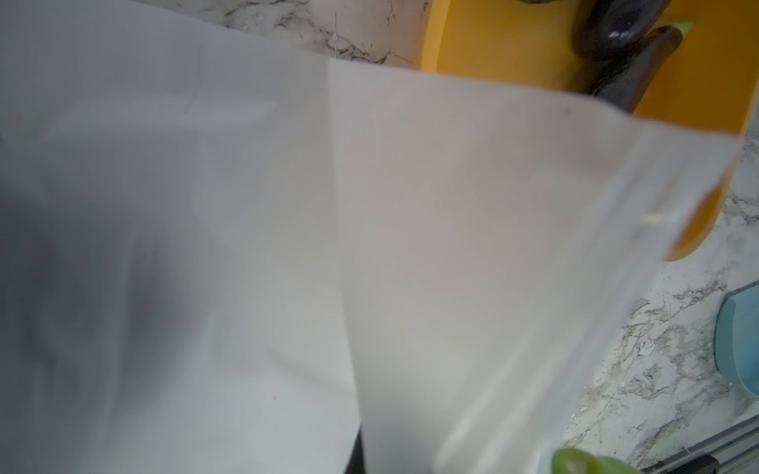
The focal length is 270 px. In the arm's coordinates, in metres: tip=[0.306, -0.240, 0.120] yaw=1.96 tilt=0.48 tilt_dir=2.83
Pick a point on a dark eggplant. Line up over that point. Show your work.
Dark eggplant: pixel (610, 27)
Where the gripper would land: (337, 300)
Offset right in the image ≈ 0.200 m
Offset up in the image ≈ 0.188 m
Image right, in the arm's axes = (cos(yaw), sin(yaw)) = (cos(1.96), sin(1.96)) = (-0.379, 0.925)
Image up, in the arm's axes = (-sin(yaw), cos(yaw)) = (-0.925, -0.379)
Move = offset right × image right + offset up × image up = 0.200 × (-0.379, 0.925) + 0.188 × (-0.925, -0.379) = (-0.250, 0.114) m
New position = tip + move = (0.306, -0.240) + (-0.250, 0.114) = (0.056, -0.126) m
Distance to move = √((-0.250)² + 0.114²) = 0.275 m
Lined up before the move (within 0.02 m)? 0.275 ≥ 0.02, so no
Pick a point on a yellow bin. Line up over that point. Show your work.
Yellow bin: pixel (494, 40)
Where the gripper would land: (337, 300)
Offset right in the image ≈ 0.124 m
Offset up in the image ≈ 0.183 m
Image right, in the arm's axes = (cos(yaw), sin(yaw)) = (cos(1.96), sin(1.96)) = (-0.379, 0.925)
Image up, in the arm's axes = (-sin(yaw), cos(yaw)) = (-0.925, -0.379)
Move = offset right × image right + offset up × image up = 0.124 × (-0.379, 0.925) + 0.183 × (-0.925, -0.379) = (-0.216, 0.045) m
New position = tip + move = (0.306, -0.240) + (-0.216, 0.045) = (0.090, -0.195) m
Distance to move = √((-0.216)² + 0.045²) = 0.221 m
Lined up before the move (within 0.02 m)? 0.221 ≥ 0.02, so no
